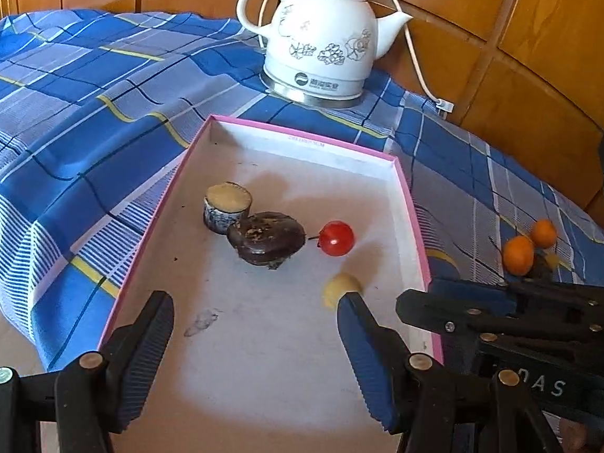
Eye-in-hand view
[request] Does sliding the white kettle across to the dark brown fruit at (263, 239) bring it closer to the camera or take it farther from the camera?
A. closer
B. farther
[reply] A
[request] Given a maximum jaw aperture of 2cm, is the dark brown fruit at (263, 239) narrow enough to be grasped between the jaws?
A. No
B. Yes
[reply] A
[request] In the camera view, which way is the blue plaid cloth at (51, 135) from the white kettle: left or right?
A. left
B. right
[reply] A
